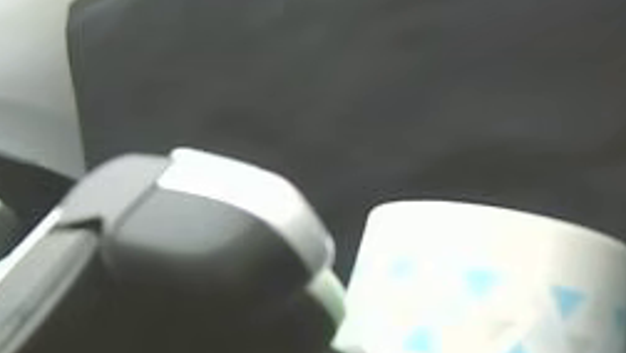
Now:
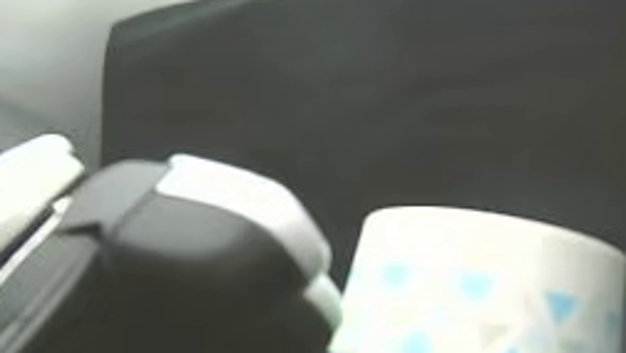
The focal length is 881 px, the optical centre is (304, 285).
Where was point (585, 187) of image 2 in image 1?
[551, 99]
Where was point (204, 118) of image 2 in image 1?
[171, 86]
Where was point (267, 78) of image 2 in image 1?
[221, 36]
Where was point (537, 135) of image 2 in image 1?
[495, 51]
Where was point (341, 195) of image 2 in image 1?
[313, 144]
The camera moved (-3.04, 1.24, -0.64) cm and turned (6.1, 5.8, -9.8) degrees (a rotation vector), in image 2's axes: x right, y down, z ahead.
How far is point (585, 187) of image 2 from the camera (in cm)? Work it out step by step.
Match in image 1: (551, 99)
Lens distortion: small
Corrected for the turn = (551, 99) rotated by (-6.1, -5.8, 9.8) degrees = (474, 233)
Parallax in x = 474 − 585 = -111 px
Pixels from centre = 474 − 304 = 170 px
Depth = (focal length × move right − pixels from centre × move ahead) / parallax = (881 × (-3.04) − 170 × (-0.64)) / (-111) = (-2678.24 − (-108.8)) / (-111) = -2569.44 / (-111) = 23.1 cm
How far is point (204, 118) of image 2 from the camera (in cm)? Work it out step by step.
Match in image 1: (171, 86)
Lens distortion: small
Corrected for the turn = (171, 86) rotated by (-6.1, -5.8, 9.8) degrees = (110, 152)
Parallax in x = 110 − 204 = -94 px
Pixels from centre = 110 − 304 = -194 px
Depth = (focal length × move right − pixels from centre × move ahead) / parallax = (881 × (-3.04) − (-194) × (-0.64)) / (-94) = (-2678.24 − 124.16) / (-94) = -2802.4 / (-94) = 29.8 cm
